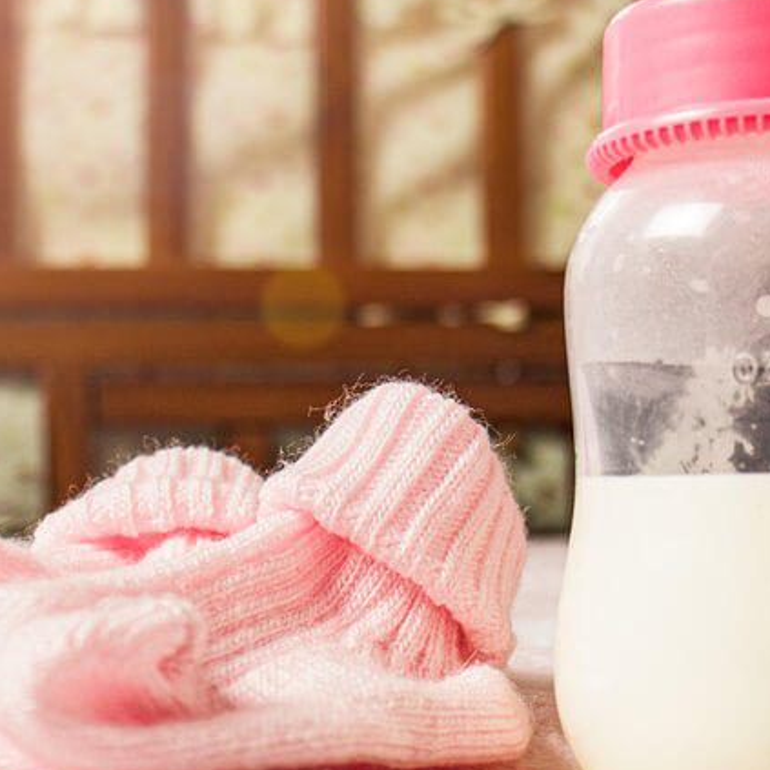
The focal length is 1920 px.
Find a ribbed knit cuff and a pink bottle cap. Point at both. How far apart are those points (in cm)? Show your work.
Ribbed knit cuff: pixel (419, 505), depth ≈ 32.8 cm
Pink bottle cap: pixel (759, 20), depth ≈ 27.4 cm
Offset in the image plane ≈ 8.5 cm
Depth offset = 32.8 − 27.4 = 5.4 cm
Distance = √(offset in the image plane² + depth offset²) = √(8.5² + 5.4²) = 10.1 cm
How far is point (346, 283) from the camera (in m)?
0.941
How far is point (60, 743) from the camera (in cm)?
27.1
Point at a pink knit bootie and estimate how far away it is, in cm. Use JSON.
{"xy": [266, 625], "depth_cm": 32.0}
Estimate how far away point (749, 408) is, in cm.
31.0
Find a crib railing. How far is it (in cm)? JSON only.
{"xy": [162, 293], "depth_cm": 93.2}
